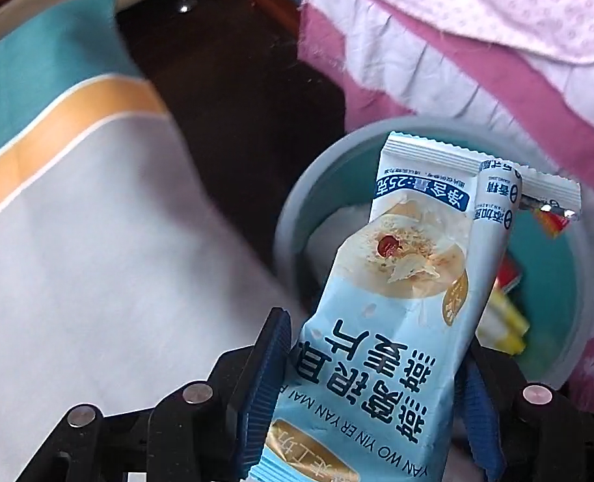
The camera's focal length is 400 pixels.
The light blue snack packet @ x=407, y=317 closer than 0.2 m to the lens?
Yes.

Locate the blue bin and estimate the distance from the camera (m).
x=295, y=214, 0.262 m

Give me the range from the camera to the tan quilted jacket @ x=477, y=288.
The camera can't see the tan quilted jacket from here.

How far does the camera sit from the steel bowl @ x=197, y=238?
I can't tell, because I don't see any steel bowl.

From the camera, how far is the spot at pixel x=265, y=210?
Approximately 0.818 m.

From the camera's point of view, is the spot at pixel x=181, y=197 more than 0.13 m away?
Yes.

